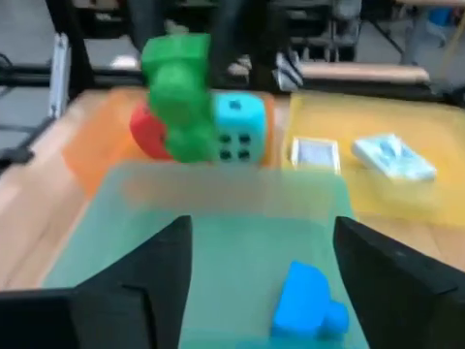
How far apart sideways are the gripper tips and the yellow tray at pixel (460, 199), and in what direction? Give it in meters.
0.234 m to the right
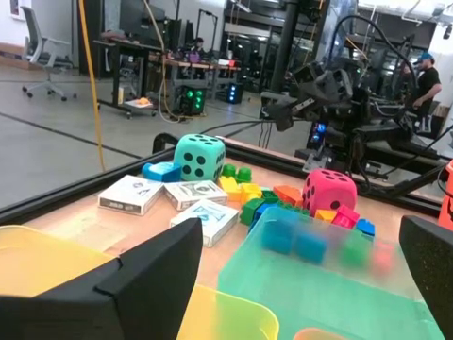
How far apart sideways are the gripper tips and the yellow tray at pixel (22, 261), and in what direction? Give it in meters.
0.240 m to the left
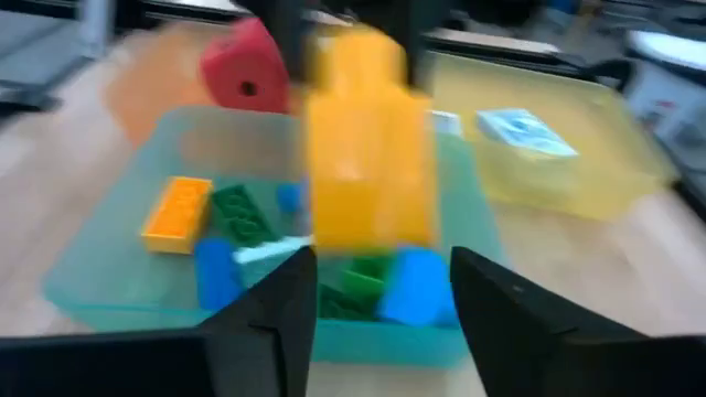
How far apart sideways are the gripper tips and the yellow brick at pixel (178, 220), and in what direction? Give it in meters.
0.142 m to the left
